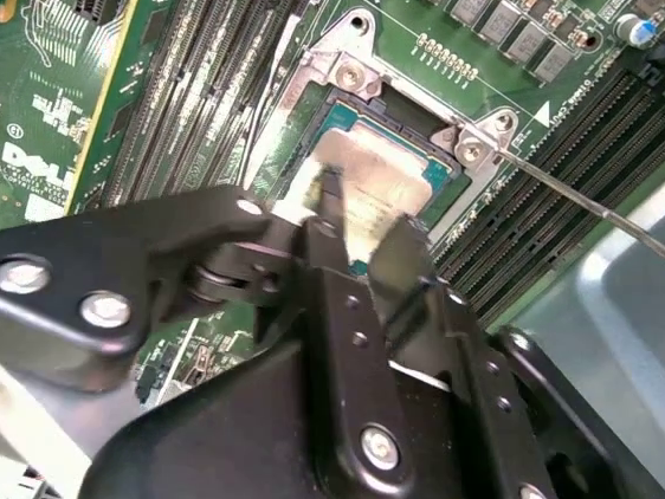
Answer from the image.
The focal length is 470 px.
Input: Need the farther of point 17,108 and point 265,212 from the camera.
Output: Point 17,108
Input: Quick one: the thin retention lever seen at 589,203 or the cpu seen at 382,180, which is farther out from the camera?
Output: The cpu
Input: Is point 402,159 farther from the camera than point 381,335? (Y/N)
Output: Y
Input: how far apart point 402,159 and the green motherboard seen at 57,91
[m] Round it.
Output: 0.11 m
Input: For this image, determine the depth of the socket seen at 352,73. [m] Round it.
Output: 0.14 m
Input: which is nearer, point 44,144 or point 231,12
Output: Point 231,12
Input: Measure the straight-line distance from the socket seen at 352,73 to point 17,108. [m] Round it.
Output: 0.11 m
